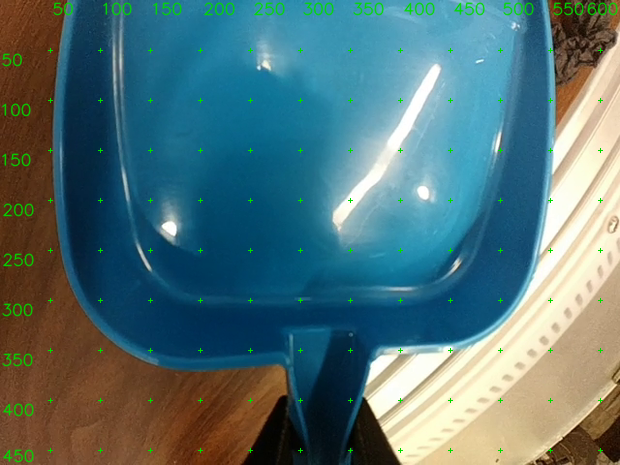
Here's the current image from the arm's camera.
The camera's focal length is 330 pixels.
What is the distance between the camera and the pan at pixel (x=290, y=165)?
7.9 cm
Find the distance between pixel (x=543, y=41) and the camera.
6.7 cm
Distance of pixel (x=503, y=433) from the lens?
23.1 cm
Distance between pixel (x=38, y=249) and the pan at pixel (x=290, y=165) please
8.4 cm
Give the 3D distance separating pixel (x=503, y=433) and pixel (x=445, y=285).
25.0 cm
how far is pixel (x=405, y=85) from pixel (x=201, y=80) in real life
5.2 cm
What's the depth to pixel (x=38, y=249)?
7.7 cm
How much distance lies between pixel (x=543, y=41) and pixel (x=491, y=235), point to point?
6.2 cm
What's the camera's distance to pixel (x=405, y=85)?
7.8 cm
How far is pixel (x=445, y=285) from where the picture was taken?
9.4 cm
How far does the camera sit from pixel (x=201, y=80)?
6.8 cm
